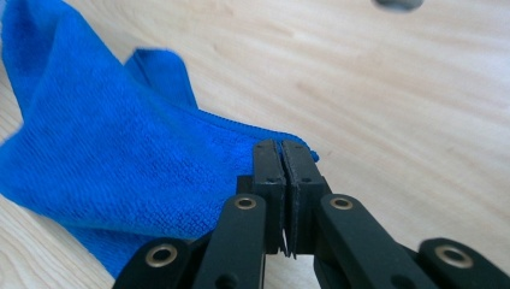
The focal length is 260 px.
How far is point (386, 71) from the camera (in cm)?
21.5
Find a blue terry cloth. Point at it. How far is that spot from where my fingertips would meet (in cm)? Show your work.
Where the fingertips would meet: at (275, 159), depth ≈ 11.2 cm
Blue terry cloth: at (123, 163), depth ≈ 16.3 cm
Ahead = object depth − fingertip depth = 16.3 − 11.2 = 5.1 cm
Right of the fingertips ≈ -9.1 cm
Down from the fingertips ≈ 0.5 cm
Distance = √(ahead² + right² + down²) = √(5.1² + (-9.1)² + 0.5²) = 10.4 cm
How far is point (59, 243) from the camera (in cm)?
16.4
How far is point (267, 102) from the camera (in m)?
0.208
